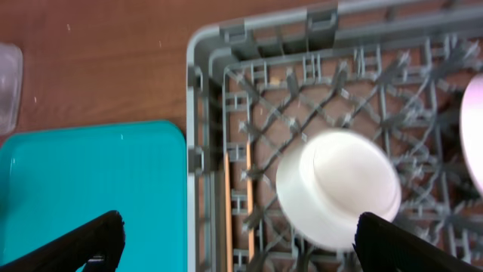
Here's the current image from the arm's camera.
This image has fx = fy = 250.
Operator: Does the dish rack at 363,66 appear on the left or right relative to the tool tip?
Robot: right
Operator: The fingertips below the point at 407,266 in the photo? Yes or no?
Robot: no
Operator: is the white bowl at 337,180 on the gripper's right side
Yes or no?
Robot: yes
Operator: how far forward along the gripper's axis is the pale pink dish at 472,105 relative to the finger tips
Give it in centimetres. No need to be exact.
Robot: 12 cm
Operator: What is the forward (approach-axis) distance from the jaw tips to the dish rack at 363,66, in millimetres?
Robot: 241 mm
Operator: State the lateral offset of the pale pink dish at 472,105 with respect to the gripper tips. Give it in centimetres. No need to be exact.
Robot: 19 cm right
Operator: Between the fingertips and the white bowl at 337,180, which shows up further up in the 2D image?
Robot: the white bowl at 337,180
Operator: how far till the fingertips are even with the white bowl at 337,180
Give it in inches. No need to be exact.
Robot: 4 in
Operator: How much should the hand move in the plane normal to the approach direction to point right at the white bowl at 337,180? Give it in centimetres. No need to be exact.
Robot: 9 cm right, 5 cm down
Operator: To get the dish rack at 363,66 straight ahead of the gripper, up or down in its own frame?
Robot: up
